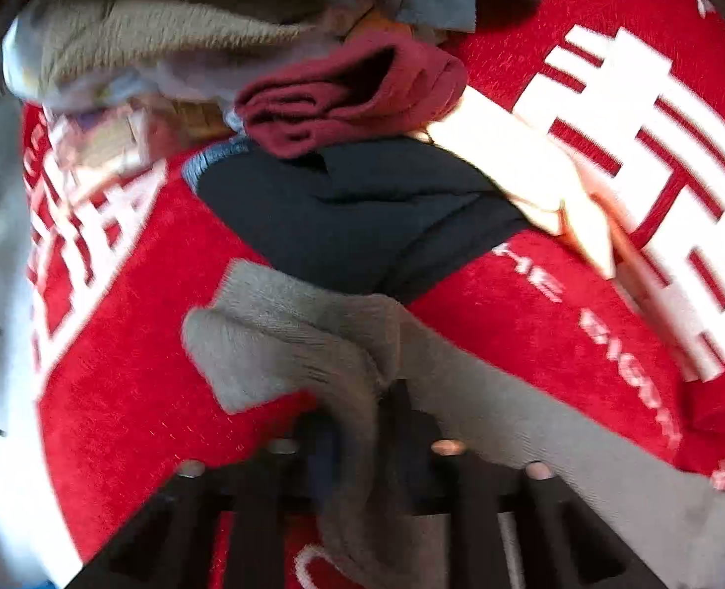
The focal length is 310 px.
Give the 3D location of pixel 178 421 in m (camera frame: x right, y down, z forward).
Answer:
(-0.086, 0.058, 0.116)

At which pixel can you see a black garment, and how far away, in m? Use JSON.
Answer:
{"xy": [363, 219], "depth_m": 0.180}

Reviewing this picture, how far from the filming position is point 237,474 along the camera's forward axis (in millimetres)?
68

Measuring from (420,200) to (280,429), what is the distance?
15.6 cm

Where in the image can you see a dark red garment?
[354, 95]

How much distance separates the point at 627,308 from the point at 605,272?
0.05 meters

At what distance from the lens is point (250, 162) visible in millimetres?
190

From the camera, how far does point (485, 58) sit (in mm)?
269

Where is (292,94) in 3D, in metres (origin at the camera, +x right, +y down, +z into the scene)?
(-0.042, -0.120, 0.153)

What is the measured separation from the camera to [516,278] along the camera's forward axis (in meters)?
0.21

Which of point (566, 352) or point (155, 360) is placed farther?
point (566, 352)

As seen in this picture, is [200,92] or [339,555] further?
[200,92]

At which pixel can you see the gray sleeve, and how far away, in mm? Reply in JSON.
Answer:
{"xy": [284, 329], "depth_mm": 126}

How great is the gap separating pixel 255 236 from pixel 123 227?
0.11 m

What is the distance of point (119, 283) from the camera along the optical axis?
0.477 ft

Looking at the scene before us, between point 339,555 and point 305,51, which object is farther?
point 305,51

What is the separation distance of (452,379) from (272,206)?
143 millimetres

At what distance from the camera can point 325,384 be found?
0.11 m

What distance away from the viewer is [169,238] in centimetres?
16.8

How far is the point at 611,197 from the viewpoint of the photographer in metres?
0.23
